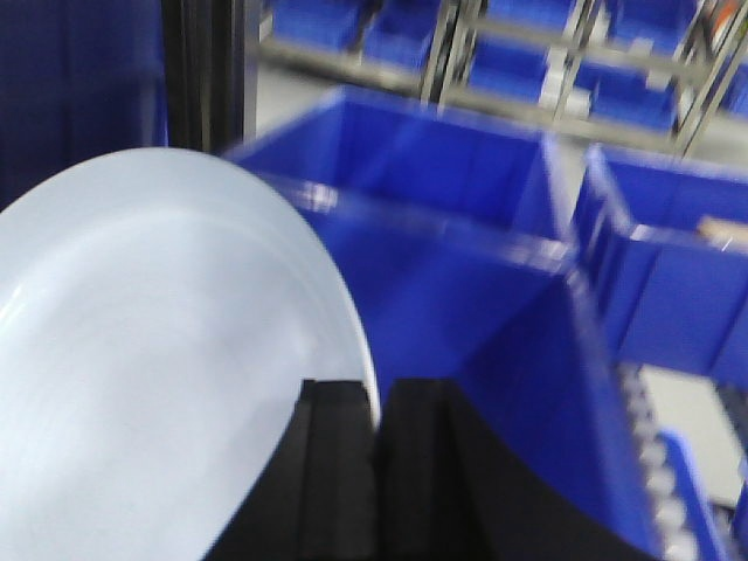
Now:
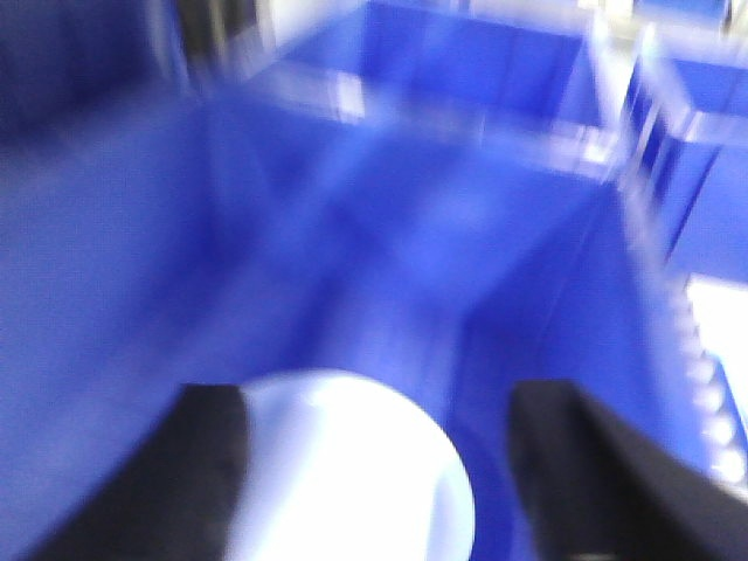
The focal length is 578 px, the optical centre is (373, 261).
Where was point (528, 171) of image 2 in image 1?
[488, 262]
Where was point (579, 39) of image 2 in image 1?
[535, 143]
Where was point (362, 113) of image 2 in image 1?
[335, 203]
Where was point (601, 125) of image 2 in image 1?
[554, 222]
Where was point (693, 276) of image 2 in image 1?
[646, 366]
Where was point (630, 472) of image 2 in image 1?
on the gripper
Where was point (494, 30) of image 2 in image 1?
[459, 132]
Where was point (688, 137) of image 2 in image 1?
[633, 236]
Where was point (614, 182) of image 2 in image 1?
[563, 276]
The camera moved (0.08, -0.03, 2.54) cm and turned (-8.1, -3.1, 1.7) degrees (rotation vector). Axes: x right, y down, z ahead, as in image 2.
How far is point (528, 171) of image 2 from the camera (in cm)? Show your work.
In image 1: (488, 262)
Lens distortion: small
Without the rotation = (488, 262) rotated by (8.1, 3.1, -1.7) degrees = (521, 175)
Shift in x = 521 − 528 = -7 px, too small to triangulate
Estimated depth ≈ 43.7 cm
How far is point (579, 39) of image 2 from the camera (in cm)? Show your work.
In image 1: (535, 143)
Lens distortion: small
Without the rotation = (535, 143) rotated by (8.1, 3.1, -1.7) degrees = (572, 46)
Shift in x = 572 − 579 = -7 px, too small to triangulate
Estimated depth ≈ 80.7 cm
